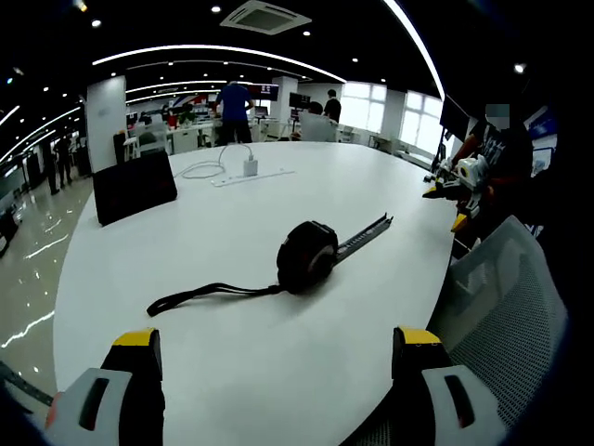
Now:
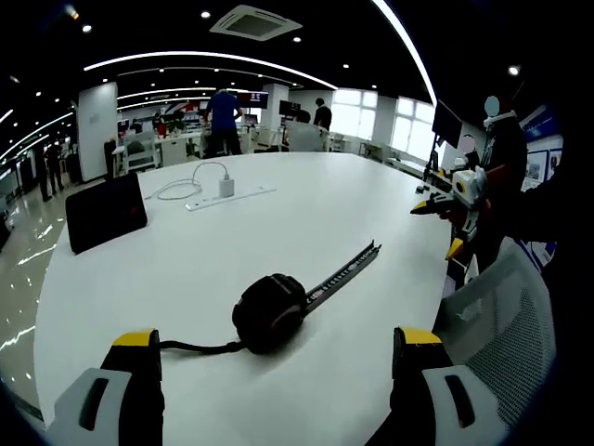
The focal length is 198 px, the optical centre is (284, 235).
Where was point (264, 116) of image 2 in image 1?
[274, 108]
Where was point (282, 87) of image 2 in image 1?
[291, 80]
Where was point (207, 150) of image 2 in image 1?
[218, 140]
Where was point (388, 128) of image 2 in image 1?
[397, 122]
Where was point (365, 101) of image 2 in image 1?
[374, 95]
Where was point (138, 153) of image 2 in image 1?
[150, 144]
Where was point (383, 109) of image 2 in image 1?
[392, 102]
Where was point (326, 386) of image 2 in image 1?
[356, 325]
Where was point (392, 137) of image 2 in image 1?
[401, 130]
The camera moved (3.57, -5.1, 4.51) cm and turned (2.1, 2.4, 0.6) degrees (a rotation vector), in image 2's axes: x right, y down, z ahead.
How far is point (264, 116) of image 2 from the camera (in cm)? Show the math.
Match in image 1: (274, 108)
Lens distortion: too large to triangulate
Depth ≈ 597.8 cm
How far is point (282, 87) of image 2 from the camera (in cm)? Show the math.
Match in image 1: (291, 80)
Lens distortion: too large to triangulate
Depth ≈ 563.3 cm
